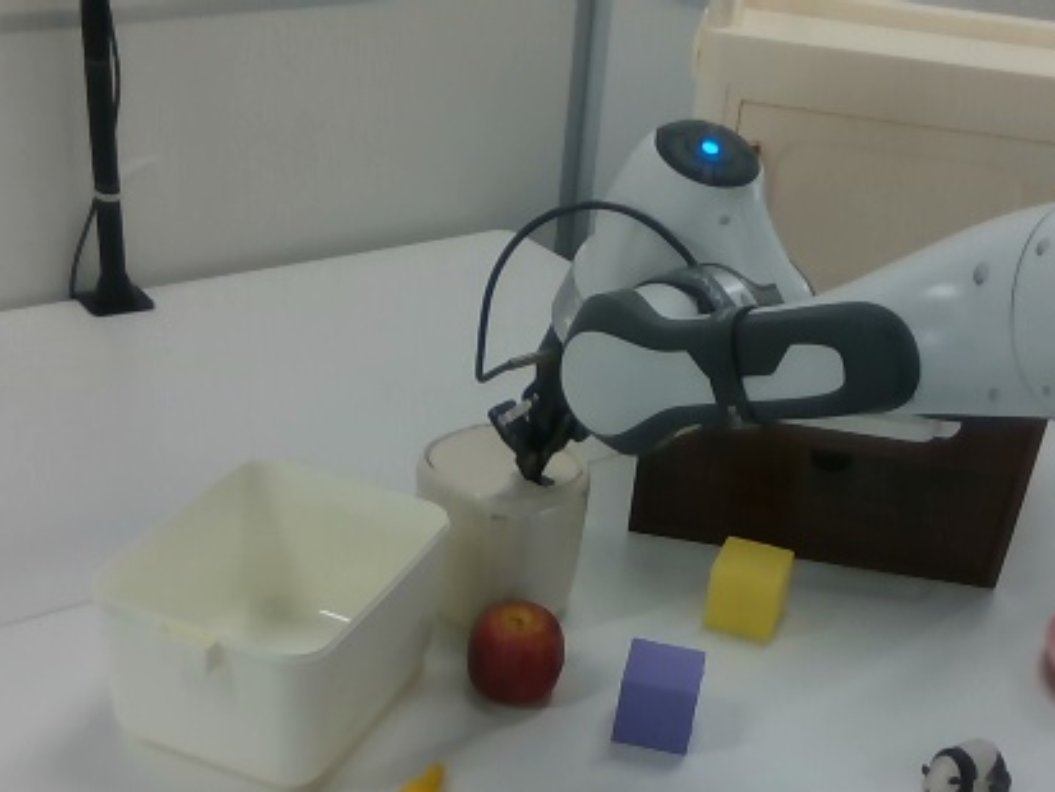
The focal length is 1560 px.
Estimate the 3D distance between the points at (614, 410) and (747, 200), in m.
0.160
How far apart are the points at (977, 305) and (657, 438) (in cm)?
22.1
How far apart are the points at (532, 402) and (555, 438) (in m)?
0.049
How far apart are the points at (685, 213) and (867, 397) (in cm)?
21.2
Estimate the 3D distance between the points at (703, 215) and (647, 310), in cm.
8.5
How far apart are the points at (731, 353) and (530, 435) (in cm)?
36.7
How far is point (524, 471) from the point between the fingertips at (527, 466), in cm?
1.5
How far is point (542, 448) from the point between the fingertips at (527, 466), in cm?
5.3
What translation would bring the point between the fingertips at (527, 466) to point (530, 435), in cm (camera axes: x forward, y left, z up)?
-5.1, -0.2, 1.9
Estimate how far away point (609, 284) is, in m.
1.035
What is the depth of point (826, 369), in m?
0.829
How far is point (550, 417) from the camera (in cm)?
117.5
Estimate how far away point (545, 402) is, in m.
1.151
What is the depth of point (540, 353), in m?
1.139
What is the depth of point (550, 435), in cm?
119.1
